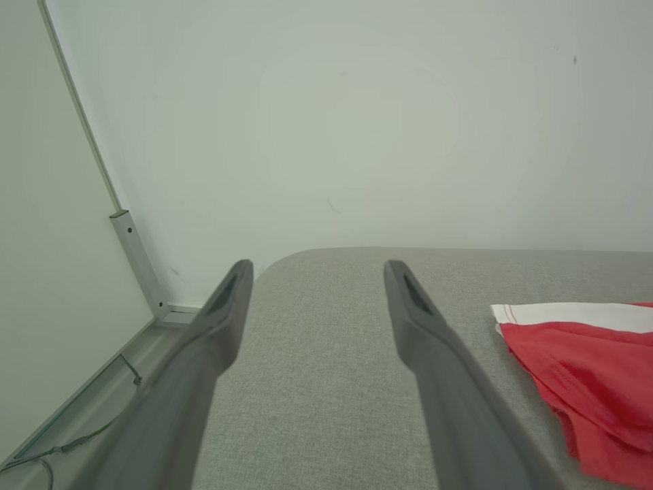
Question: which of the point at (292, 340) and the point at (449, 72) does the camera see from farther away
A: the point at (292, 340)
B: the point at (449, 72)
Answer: B

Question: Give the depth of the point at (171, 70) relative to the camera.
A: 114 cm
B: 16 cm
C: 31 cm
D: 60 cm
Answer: D

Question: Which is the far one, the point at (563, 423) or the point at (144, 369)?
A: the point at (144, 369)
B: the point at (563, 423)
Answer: A

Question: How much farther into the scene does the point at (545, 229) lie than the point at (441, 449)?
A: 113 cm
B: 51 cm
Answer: B

